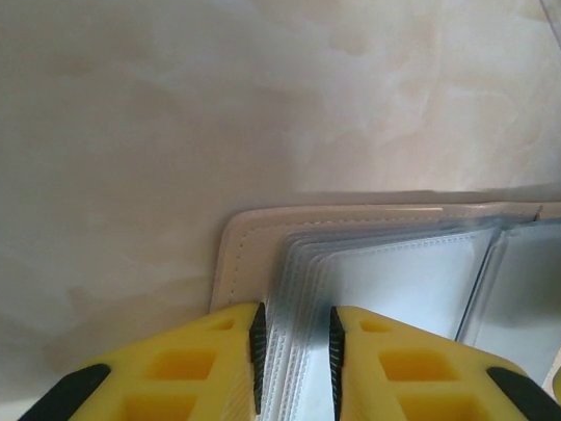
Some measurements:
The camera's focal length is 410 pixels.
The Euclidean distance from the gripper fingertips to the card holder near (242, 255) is 21 millimeters.
